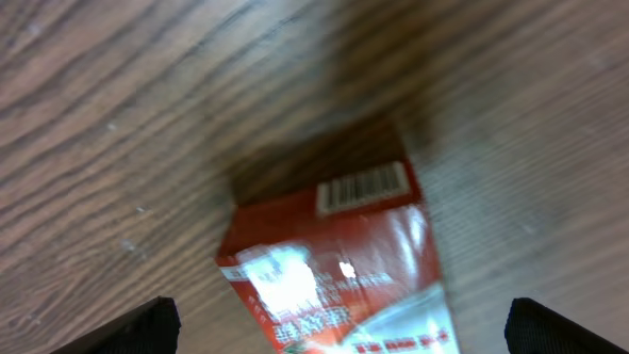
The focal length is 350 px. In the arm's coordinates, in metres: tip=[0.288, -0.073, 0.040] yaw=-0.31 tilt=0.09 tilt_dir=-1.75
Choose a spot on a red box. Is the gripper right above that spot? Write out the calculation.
Red box: pixel (327, 259)
Going straight down, the gripper lands at: (336, 282)
Gap right in the picture ≈ -0.003 m
Gap up in the picture ≈ 0.009 m
Picture right, in the arm's axes = (cos(yaw), sin(yaw)) = (cos(-0.31), sin(-0.31)) = (0.952, -0.305)
Picture up, in the arm's axes = (-sin(yaw), cos(yaw)) = (0.305, 0.952)
Move = gap right * picture right + gap up * picture up = -0.003 * (0.952, -0.305) + 0.009 * (0.305, 0.952) = (0.000, 0.009) m
Goal = tip + move = (0.288, -0.073) + (0.000, 0.009) = (0.288, -0.064) m
Distance to move = sqrt(0.000^2 + 0.009^2) = 0.009 m
Lined up (within 0.02 m)? 0.009 < 0.02, so yes
